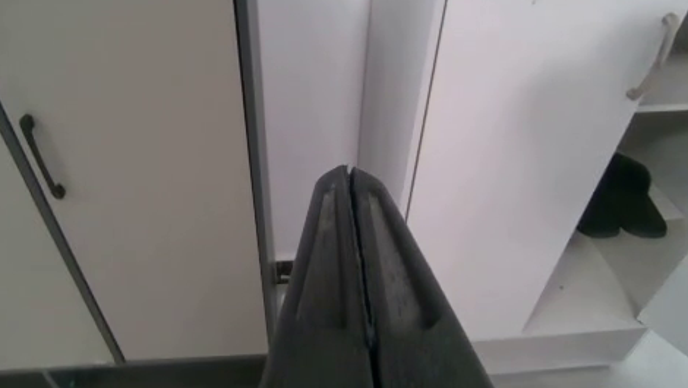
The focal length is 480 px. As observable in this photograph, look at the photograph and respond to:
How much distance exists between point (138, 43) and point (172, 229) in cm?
24.6

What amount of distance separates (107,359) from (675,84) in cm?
97.0

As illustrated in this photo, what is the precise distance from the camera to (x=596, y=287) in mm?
964

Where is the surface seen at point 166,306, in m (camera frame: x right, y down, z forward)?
(-0.267, 0.170, 0.693)

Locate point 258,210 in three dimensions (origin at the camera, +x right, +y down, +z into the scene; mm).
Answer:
(-110, 21, 600)

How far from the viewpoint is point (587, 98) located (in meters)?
0.564

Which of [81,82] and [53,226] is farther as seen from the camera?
[53,226]

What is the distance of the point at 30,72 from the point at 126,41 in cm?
10.2

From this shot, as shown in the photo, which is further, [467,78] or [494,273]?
[494,273]

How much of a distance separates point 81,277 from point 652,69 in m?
0.750

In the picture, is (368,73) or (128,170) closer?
(128,170)

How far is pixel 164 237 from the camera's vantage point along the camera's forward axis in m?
0.605

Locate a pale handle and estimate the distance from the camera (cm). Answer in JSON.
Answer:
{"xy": [663, 49], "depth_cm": 53.2}

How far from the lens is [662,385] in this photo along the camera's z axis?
992mm

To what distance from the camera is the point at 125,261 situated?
621 millimetres

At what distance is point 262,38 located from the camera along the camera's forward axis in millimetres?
743

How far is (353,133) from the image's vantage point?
88.1 cm

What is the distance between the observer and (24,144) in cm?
48.7
